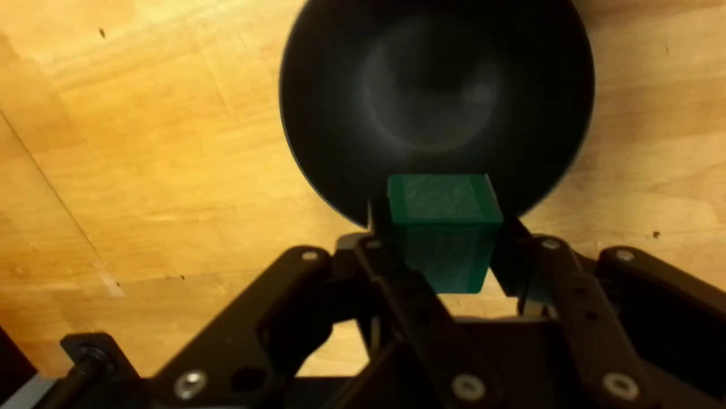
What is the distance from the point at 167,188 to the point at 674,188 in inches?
16.67

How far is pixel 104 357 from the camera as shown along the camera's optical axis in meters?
0.52

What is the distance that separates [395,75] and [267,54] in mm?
100

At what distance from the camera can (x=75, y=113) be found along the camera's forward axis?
374mm

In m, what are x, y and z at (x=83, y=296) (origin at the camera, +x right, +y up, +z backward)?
(-0.334, -0.107, -0.494)

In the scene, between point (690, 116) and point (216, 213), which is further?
point (216, 213)

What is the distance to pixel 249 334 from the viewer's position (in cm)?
8.6

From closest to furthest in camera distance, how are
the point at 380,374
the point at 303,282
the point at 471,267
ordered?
the point at 380,374, the point at 303,282, the point at 471,267

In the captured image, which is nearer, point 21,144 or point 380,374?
point 380,374

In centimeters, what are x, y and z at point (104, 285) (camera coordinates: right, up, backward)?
(-29.8, -9.0, -47.7)

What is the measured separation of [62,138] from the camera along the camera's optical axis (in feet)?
1.28

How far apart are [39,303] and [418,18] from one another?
0.55 m

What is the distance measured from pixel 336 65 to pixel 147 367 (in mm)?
476

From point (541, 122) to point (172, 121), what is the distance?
0.29 m

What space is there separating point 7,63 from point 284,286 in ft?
1.36

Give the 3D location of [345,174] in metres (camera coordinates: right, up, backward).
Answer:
(-0.014, 0.023, -0.291)

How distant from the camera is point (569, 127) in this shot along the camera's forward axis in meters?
0.24

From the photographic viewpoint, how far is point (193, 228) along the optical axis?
0.41m

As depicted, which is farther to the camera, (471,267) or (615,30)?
(615,30)

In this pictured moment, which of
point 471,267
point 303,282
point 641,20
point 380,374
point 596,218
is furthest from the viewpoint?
point 596,218

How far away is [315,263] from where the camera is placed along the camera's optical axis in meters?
0.11

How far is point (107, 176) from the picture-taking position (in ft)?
1.32

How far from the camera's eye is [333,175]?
0.934 ft
